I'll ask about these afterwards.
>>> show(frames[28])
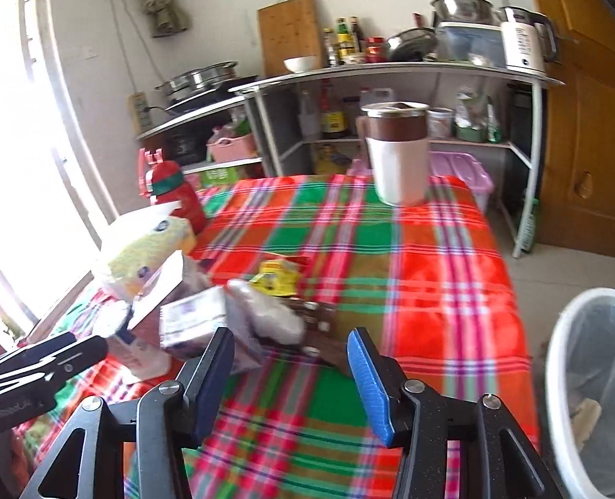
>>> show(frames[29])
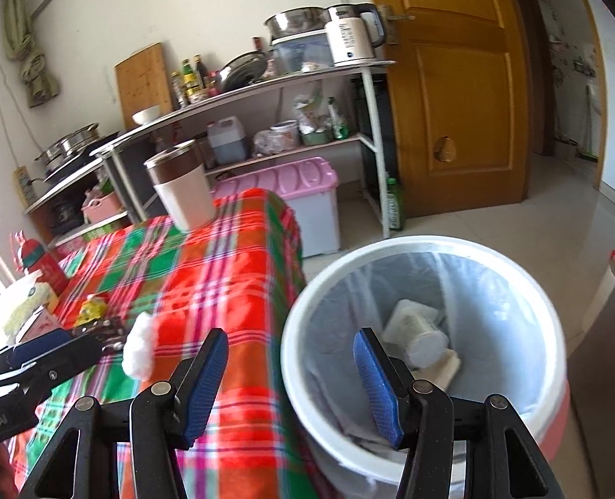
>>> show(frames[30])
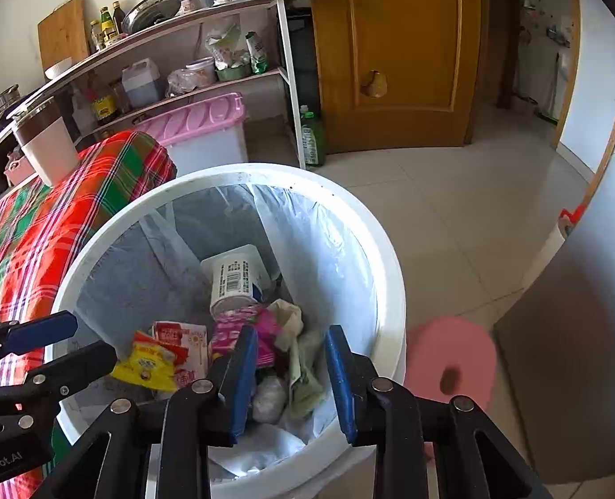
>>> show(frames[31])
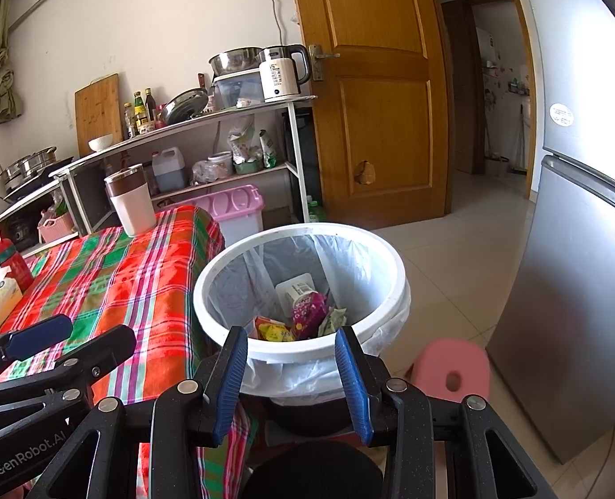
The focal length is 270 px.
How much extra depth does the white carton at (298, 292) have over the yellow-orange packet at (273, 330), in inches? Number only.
2.6

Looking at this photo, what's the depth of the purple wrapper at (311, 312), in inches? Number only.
13.3

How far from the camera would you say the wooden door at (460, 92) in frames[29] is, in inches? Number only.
35.3

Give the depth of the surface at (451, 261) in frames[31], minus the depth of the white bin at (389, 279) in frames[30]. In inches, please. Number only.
40.6

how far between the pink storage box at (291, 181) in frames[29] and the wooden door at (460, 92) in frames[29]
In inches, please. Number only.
33.1

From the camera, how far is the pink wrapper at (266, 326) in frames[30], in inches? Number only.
8.5

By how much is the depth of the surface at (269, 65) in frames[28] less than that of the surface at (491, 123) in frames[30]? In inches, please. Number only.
14.8

